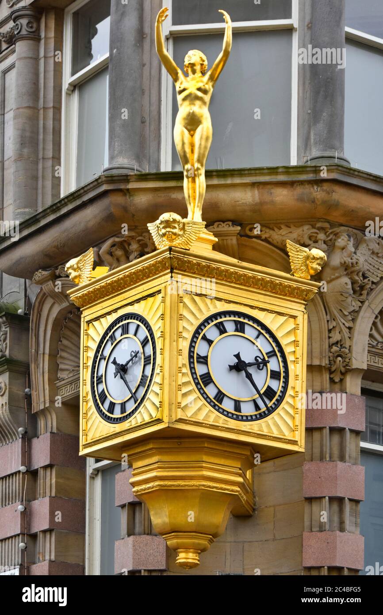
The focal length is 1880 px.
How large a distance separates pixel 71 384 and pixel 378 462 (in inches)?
137

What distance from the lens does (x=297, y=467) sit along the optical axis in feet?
59.7

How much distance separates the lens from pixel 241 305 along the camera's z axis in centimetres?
1602

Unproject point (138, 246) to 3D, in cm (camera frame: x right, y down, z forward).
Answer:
(-53, -61, 1873)

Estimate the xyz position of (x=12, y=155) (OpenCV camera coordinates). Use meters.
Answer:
(-2.03, -1.72, 21.34)

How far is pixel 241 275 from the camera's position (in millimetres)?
15969

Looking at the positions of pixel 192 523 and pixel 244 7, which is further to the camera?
pixel 244 7

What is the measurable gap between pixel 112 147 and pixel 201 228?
3004mm

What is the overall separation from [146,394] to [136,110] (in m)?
4.45

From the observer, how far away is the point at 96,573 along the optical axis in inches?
780

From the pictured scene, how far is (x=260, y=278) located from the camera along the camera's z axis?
52.6 feet

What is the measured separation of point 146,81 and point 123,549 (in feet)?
15.7

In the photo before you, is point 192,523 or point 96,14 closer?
point 192,523

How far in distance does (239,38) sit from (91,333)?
14.9ft

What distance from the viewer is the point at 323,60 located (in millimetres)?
18719

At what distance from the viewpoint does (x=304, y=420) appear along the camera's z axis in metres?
17.1

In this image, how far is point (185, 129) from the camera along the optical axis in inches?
677

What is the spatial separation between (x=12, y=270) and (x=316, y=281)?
3.65 metres

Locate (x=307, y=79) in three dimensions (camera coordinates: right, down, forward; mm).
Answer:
(1162, -2278, 18828)

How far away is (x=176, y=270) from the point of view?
15.8m
